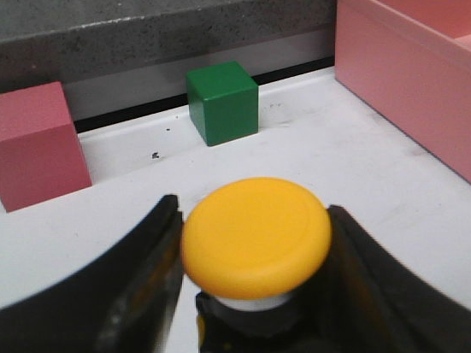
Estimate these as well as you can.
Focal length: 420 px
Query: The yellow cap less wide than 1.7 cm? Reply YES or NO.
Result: NO
